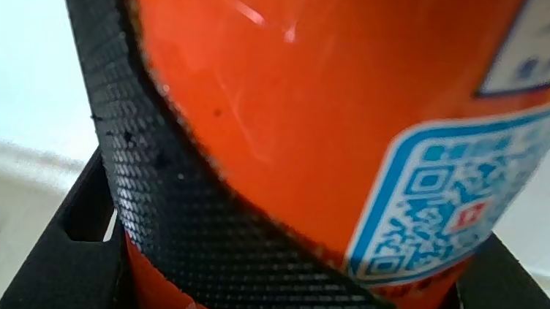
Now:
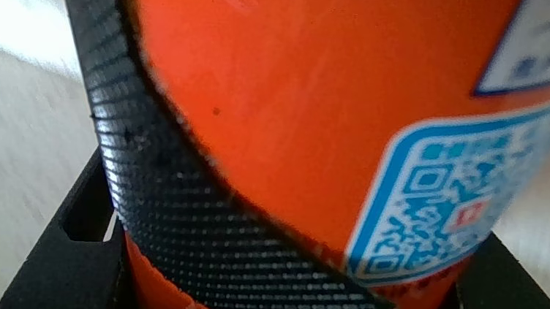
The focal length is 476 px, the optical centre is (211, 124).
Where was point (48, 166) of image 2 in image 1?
hidden
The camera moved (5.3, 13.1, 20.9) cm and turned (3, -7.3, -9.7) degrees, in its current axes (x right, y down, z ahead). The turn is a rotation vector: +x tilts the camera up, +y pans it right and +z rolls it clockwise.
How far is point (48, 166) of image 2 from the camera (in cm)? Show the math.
In image 1: hidden, so can't triangulate
Depth: about 21.0 cm
